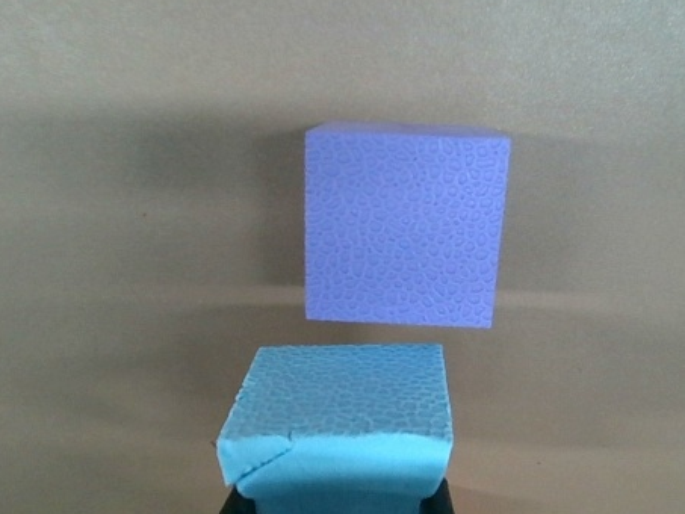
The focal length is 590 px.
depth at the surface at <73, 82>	9 inches
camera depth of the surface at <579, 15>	8 inches
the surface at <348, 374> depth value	7 inches
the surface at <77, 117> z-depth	9 inches
